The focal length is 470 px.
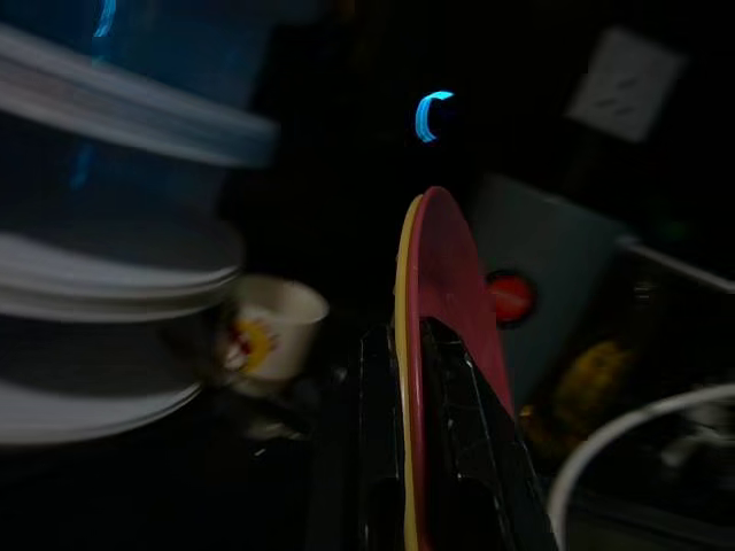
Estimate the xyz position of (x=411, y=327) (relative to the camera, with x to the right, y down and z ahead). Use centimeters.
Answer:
(0.8, 1.0, 8.9)

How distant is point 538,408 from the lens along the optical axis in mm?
491

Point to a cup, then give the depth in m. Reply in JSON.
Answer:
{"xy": [271, 333], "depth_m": 0.359}

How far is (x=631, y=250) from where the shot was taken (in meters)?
0.343

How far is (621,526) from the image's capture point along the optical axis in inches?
18.10

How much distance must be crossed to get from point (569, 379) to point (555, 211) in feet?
0.703

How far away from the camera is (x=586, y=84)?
430 mm

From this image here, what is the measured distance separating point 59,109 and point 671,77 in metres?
0.480

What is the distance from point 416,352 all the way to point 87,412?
0.284 m

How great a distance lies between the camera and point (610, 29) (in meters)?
0.414

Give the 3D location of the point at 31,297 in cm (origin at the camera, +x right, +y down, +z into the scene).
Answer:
(-16.8, 1.2, 23.1)

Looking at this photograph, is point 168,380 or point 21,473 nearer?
point 21,473

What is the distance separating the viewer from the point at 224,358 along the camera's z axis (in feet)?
1.218

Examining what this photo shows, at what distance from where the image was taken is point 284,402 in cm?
38.3

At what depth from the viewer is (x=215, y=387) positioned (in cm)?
37.0

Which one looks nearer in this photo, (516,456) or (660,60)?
(516,456)

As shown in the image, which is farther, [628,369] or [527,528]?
[628,369]

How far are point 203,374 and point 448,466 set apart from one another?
0.320 metres

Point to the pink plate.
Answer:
(442, 311)
